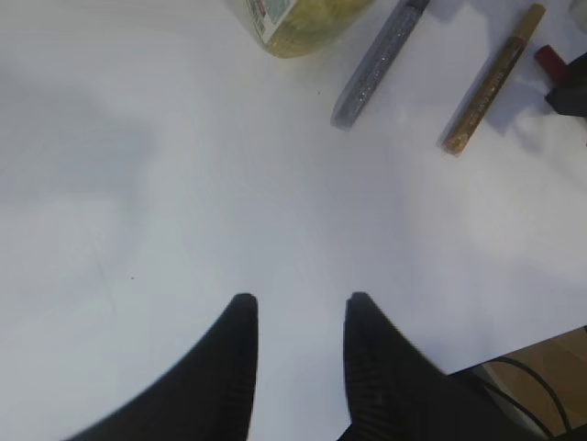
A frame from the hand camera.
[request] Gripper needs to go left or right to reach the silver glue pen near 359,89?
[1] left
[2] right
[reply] [2]
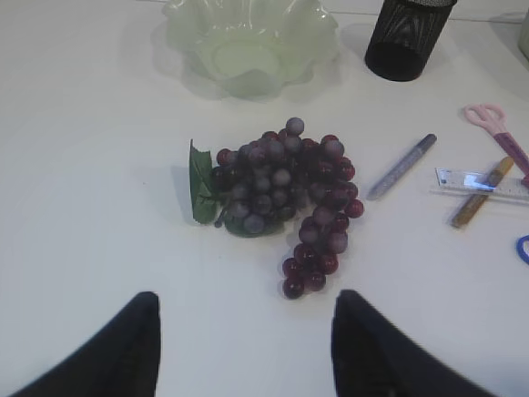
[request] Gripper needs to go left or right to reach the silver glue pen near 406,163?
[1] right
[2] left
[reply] [1]
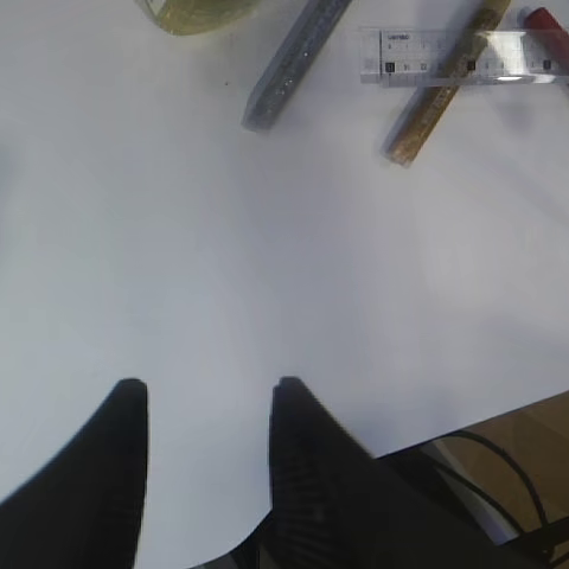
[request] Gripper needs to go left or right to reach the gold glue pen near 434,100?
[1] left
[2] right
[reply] [2]
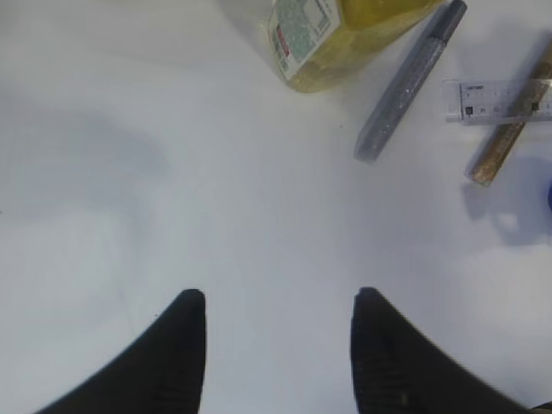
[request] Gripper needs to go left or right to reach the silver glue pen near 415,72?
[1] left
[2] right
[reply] [2]
